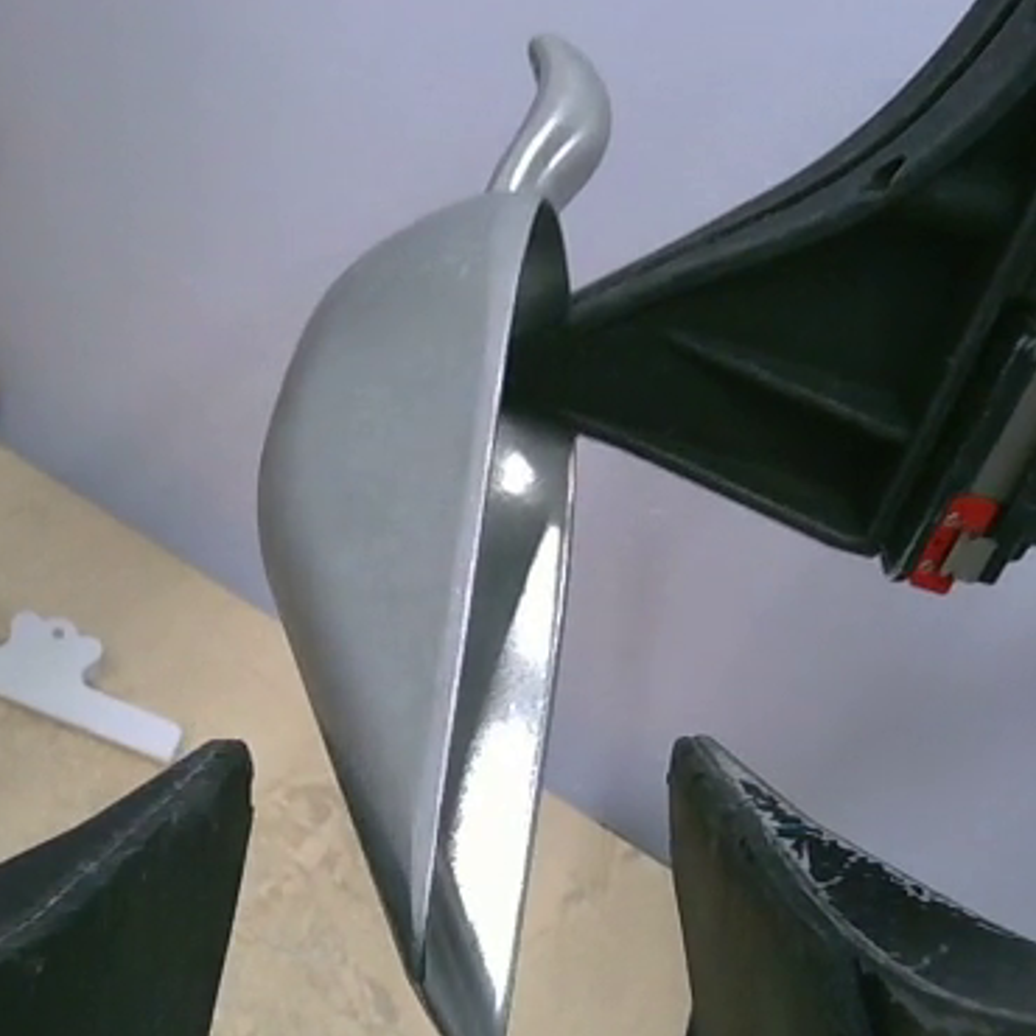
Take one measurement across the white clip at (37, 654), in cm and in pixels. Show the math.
True span ≈ 4.5 cm
Edge pixels: (18, 705), (52, 619)
Span in pixels = √((52 − 18)² + (705 − 619)²) = 92 px
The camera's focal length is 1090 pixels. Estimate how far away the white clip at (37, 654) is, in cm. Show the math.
Depth = focal length × true span / span in pixels = 1090 × 4.5 / 92 = 53.3 cm
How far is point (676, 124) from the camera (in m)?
0.467
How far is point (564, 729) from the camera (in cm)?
64.3
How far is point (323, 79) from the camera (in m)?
0.503
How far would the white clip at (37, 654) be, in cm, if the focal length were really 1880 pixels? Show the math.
Depth = focal length × true span / span in pixels = 1880 × 4.5 / 92 = 92.0 cm
